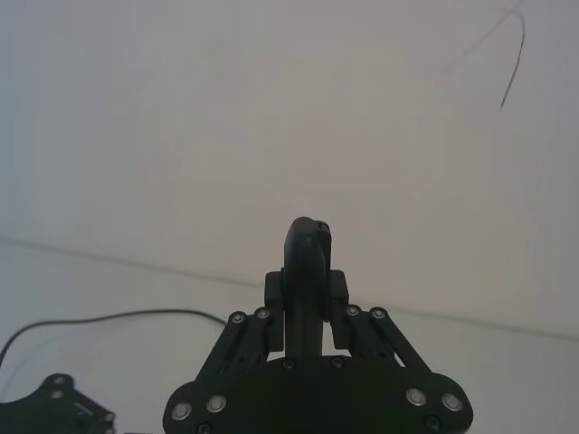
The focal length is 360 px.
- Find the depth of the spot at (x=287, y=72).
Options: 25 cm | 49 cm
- 49 cm
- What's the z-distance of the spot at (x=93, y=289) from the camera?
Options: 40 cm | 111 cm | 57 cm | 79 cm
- 57 cm
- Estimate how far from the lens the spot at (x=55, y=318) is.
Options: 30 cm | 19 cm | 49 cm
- 49 cm
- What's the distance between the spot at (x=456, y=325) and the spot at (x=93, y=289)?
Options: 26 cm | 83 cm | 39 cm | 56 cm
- 56 cm
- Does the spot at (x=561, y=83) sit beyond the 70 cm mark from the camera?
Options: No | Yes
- No
